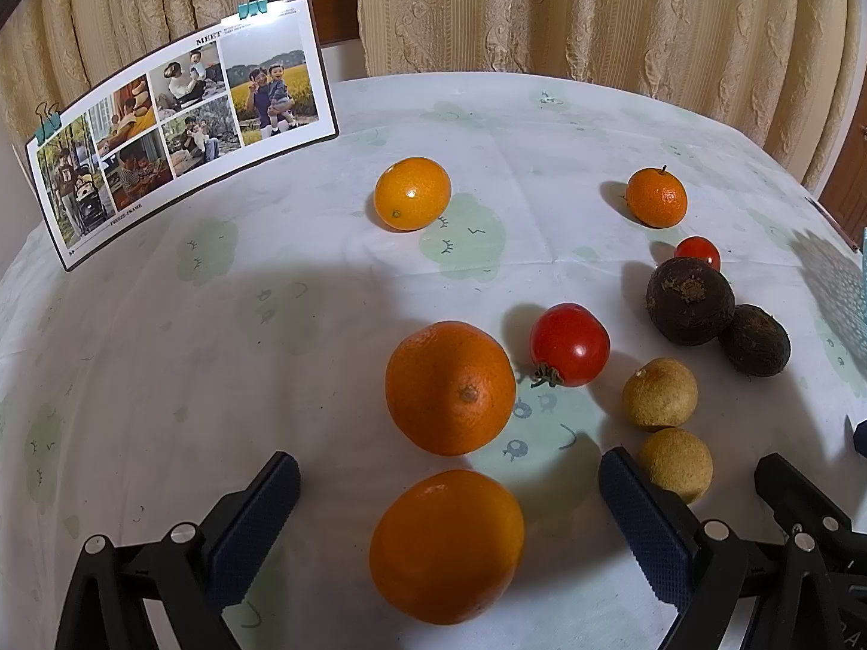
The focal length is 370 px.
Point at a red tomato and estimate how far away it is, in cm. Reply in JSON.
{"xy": [567, 341], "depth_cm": 11.5}
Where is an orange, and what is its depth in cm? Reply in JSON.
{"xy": [447, 546], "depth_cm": 7.0}
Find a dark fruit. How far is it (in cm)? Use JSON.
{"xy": [690, 301], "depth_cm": 12.6}
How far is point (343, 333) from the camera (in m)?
0.14
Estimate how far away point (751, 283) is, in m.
0.16
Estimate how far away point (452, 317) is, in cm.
14.7
